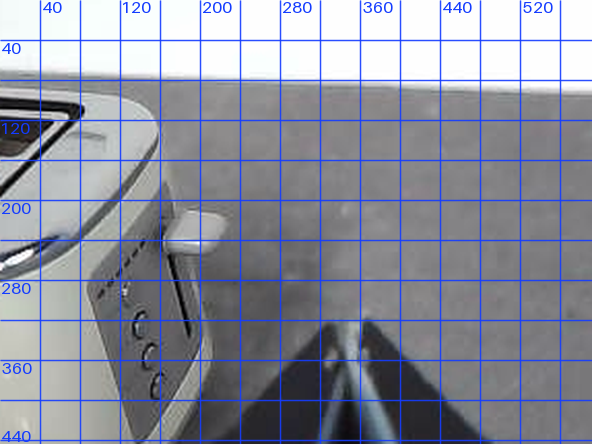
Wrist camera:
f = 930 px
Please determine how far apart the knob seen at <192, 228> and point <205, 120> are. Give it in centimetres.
38.0 centimetres.
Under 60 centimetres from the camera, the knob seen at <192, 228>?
Yes.
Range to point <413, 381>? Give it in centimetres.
10.8 centimetres.
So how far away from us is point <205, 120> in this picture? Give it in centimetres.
83.2 centimetres.
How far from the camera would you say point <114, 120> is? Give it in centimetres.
46.6 centimetres.
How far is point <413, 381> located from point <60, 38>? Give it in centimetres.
89.4 centimetres.
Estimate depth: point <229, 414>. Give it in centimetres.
54.4 centimetres.
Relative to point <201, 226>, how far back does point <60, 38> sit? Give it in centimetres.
47.8 centimetres.
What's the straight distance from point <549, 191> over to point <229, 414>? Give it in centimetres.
29.4 centimetres.
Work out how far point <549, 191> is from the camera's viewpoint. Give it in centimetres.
67.8 centimetres.
